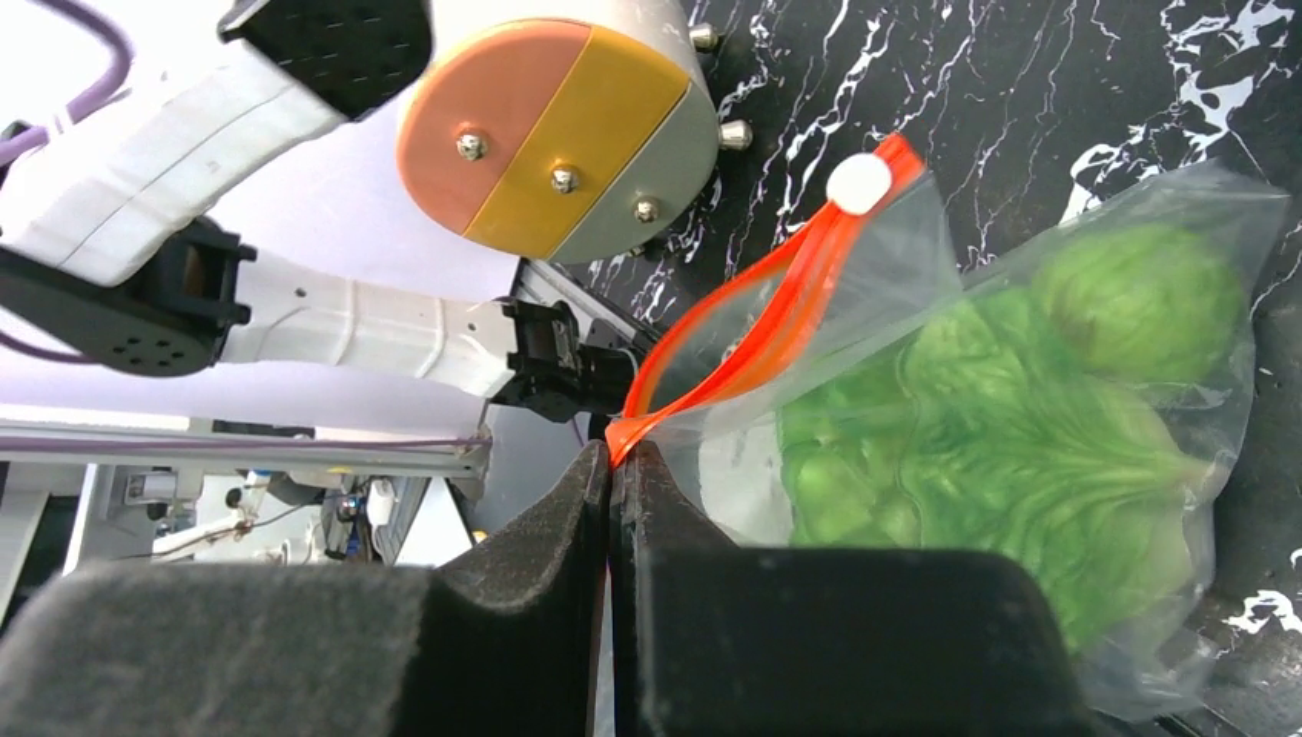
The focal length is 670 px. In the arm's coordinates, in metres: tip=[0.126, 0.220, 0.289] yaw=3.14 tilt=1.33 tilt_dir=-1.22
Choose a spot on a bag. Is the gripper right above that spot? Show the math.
Bag: pixel (997, 410)
Going straight down, the gripper lands at: (1114, 500)
Offset right in the image ~ 0.001 m
Offset up in the image ~ 0.030 m
Image right, in the arm's axes = (cos(yaw), sin(yaw)) = (cos(3.14), sin(3.14)) = (-1.000, 0.002)
Image up, in the arm's axes = (-sin(yaw), cos(yaw)) = (-0.002, -1.000)
Move = offset right * image right + offset up * image up = 0.001 * (-1.000, 0.002) + 0.030 * (-0.002, -1.000) = (-0.001, -0.030) m
Goal = tip + move = (0.126, 0.220) + (-0.001, -0.030) = (0.125, 0.190) m
Length of the move = sqrt((-0.001)**2 + (-0.030)**2) = 0.030 m
Lined up (within 0.02 m)? 0.030 >= 0.02, so no
